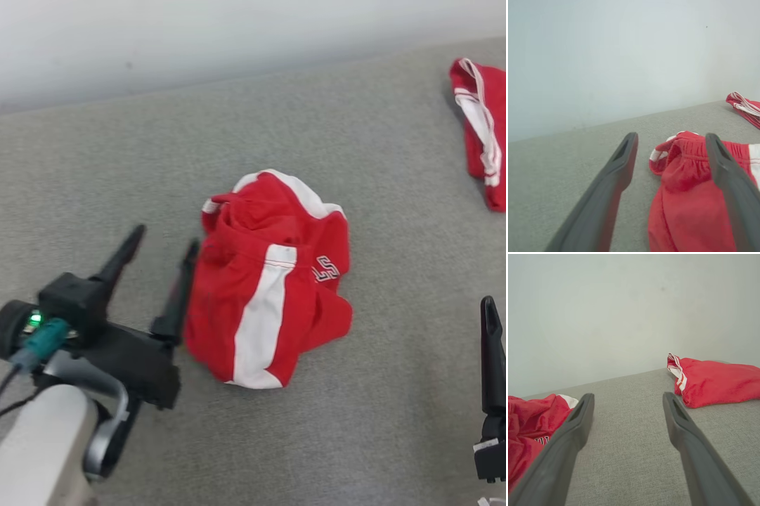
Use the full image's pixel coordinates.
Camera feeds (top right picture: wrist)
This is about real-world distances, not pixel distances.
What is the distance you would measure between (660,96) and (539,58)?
355mm

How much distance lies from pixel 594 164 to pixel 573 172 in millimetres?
27

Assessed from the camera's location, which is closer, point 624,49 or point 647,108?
point 624,49

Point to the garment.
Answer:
[692, 196]

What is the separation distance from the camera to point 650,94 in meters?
0.575

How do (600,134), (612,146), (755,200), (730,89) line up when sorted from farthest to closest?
(730,89)
(600,134)
(612,146)
(755,200)

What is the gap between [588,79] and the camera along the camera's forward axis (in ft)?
1.576

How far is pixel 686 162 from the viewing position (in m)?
0.150

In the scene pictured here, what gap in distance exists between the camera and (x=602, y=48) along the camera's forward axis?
0.457 m

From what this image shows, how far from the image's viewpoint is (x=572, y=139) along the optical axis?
29.9 centimetres

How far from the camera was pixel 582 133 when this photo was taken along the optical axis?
12.50 inches

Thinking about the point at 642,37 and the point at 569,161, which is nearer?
the point at 569,161

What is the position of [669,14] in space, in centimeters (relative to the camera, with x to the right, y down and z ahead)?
(9.8, -31.7, 47.4)

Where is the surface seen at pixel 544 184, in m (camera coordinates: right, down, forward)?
(-0.105, 0.070, 0.216)

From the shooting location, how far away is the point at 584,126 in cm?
53.8

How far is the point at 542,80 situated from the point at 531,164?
266mm

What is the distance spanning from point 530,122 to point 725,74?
2.324 ft

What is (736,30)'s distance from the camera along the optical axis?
58.6 cm
